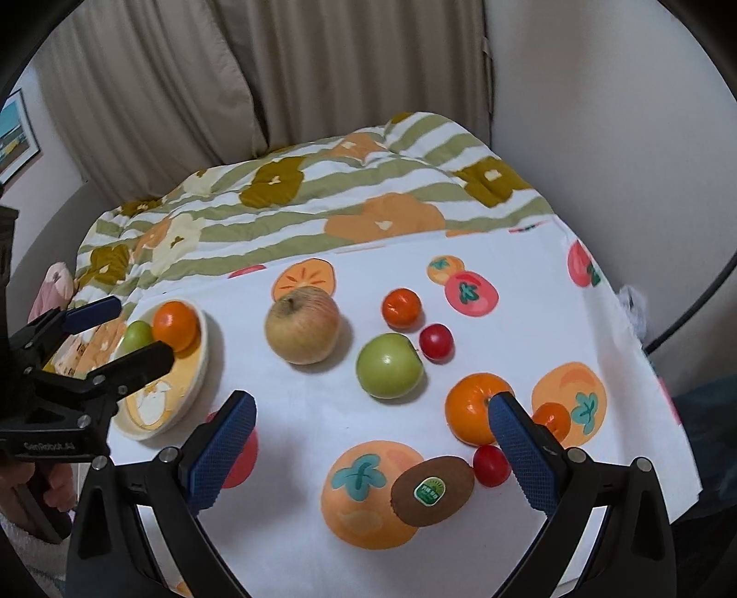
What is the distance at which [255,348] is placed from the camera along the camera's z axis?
29.3 centimetres

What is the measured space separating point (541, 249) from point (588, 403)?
204mm

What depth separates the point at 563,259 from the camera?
0.949 feet

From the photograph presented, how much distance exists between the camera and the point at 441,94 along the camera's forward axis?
0.96m

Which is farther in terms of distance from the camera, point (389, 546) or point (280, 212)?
point (280, 212)

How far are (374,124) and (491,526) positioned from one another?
139.1 centimetres

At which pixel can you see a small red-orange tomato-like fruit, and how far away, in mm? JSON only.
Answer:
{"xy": [401, 308], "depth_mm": 261}

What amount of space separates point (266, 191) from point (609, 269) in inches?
43.62

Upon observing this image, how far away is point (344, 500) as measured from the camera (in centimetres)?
19.4

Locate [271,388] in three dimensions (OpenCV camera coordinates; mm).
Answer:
(-96, 74, 263)

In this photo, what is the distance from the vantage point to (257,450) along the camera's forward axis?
0.745 feet

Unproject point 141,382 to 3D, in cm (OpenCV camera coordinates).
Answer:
(-11.0, 3.3, 10.0)

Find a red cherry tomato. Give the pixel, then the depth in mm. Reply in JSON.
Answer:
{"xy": [436, 340], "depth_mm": 243}

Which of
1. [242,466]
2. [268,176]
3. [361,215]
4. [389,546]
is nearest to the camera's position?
[389,546]

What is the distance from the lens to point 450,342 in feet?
0.80

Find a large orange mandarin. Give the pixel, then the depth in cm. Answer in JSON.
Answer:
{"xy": [474, 409], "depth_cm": 18.5}

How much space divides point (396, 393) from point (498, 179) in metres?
0.71

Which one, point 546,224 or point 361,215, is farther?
point 361,215

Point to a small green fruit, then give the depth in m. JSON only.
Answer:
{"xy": [136, 335], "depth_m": 0.272}

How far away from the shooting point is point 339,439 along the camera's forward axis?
22.7 cm

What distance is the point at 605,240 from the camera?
599 mm

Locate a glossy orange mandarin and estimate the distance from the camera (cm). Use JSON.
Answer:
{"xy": [174, 324], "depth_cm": 27.2}

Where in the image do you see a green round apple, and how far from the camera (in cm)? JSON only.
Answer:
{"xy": [388, 366], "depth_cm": 21.3}
